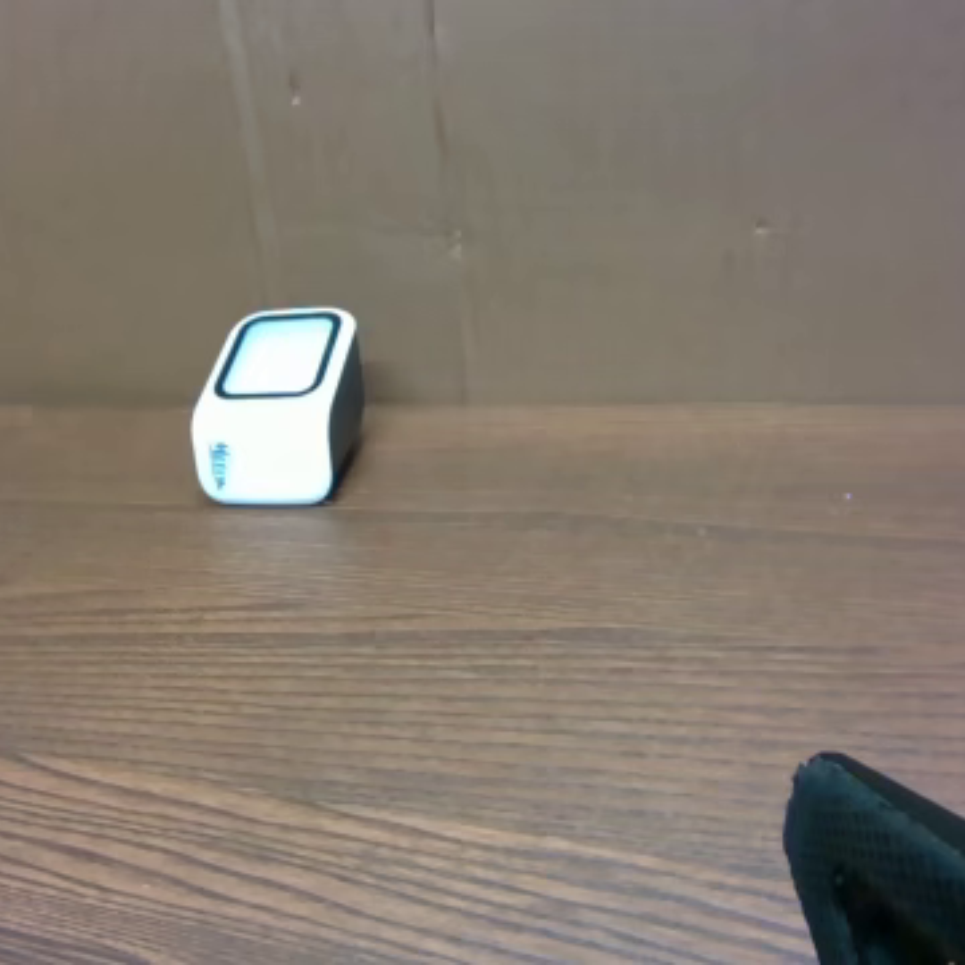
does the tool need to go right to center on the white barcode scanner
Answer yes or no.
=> no
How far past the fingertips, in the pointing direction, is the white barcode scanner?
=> about 16.3 in
